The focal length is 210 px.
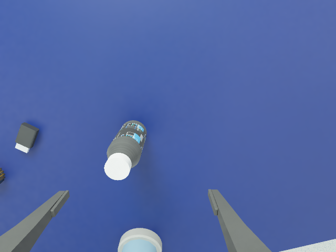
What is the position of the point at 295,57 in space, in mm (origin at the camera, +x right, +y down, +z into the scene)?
(197, -105, 324)

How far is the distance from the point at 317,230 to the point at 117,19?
0.545 metres

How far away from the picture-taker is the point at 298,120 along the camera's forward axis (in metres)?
0.356

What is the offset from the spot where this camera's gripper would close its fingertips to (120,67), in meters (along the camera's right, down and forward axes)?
(-0.054, -0.140, 0.181)

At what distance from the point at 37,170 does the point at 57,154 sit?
0.176 ft

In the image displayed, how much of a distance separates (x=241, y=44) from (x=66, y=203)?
0.427 m

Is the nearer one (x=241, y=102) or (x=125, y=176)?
(x=125, y=176)

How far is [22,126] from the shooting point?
35.1cm

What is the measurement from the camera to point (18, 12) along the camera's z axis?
1.006ft

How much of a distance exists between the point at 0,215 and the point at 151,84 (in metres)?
0.408

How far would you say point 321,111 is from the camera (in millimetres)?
351

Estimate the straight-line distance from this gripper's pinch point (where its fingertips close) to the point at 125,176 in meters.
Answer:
0.107

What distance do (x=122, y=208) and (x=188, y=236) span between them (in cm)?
14.9

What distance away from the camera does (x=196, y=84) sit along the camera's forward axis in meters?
0.338

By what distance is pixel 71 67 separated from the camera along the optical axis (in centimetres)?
33.1

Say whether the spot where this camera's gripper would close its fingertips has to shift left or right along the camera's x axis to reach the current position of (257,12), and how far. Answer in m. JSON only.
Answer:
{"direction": "right", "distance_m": 0.150}

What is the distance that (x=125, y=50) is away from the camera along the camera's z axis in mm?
323

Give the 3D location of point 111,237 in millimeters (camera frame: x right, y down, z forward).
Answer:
(-119, 232, 440)

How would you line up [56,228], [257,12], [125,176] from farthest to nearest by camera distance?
[56,228], [257,12], [125,176]

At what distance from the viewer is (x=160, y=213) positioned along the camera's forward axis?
16.53 inches

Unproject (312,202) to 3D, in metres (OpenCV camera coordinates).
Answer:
(0.281, 0.150, 0.409)

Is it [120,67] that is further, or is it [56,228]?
[56,228]

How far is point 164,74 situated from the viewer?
333mm

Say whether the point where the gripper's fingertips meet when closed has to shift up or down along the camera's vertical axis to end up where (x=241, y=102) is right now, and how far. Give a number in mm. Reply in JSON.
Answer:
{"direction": "up", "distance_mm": 87}

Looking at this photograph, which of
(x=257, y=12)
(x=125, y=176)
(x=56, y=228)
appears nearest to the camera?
(x=125, y=176)

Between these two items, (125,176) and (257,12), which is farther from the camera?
(257,12)

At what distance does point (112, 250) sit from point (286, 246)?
1.211 feet
